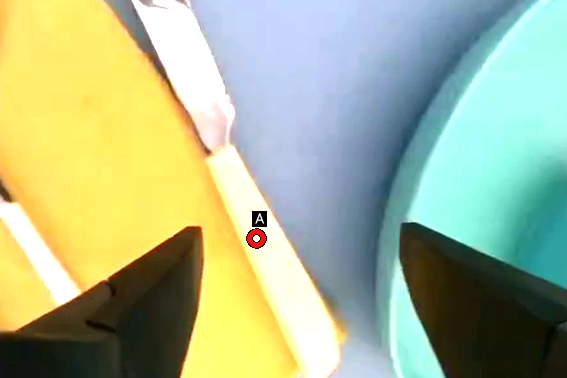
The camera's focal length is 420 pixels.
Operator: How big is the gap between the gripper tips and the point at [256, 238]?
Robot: 3.4 cm
